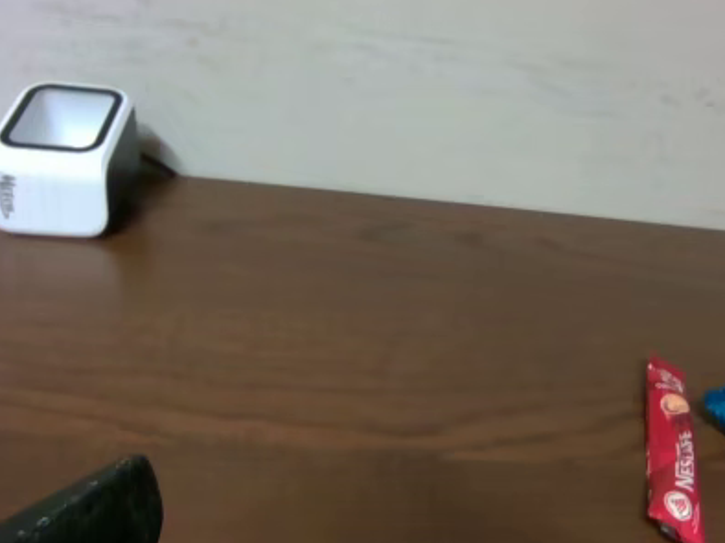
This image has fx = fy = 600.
Need depth of the red snack bar from the camera. No need to be exact.
32 cm.
Any idea how wide the red snack bar is? No need to be exact.
3 cm.
